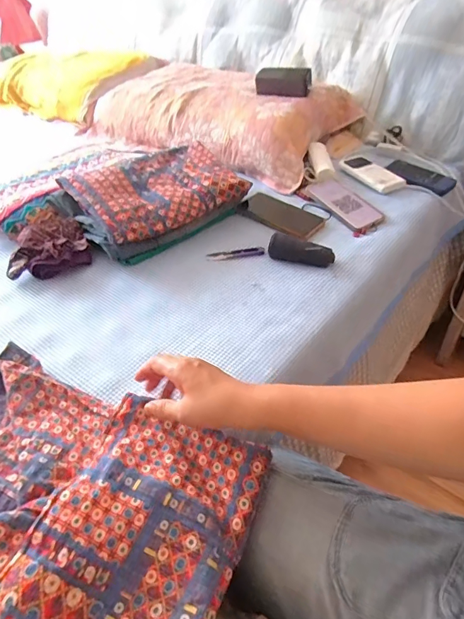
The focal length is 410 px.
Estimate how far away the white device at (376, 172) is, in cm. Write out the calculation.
Endpoints: (344, 159), (397, 189)
Physical size ≈ 13.7 cm
Size in pixels = √((397 - 344)² + (189 - 159)²) = 61 px
Distance from the camera = focal length · physical size / size in pixels = 410 · 13.7 / 61 = 92.1 cm
